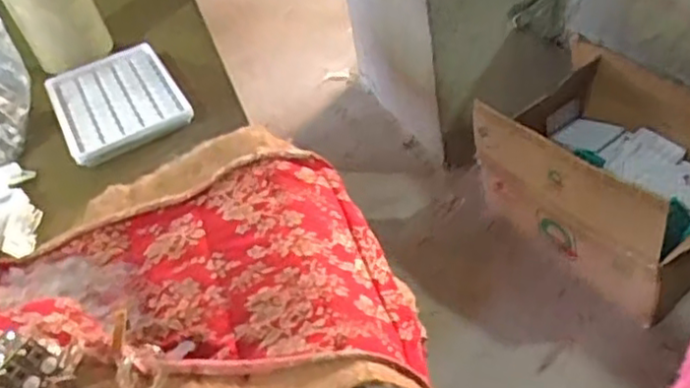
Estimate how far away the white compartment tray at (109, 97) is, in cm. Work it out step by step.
Endpoints: (60, 127), (176, 82)
Actual span ≈ 10.7 cm
Span in the image = √((176 − 60)² + (127 − 82)²) = 124 px
Focal length ≈ 680 px
Depth = focal length × actual span ÷ span in the image = 680 × 10.7 ÷ 124 = 58.7 cm
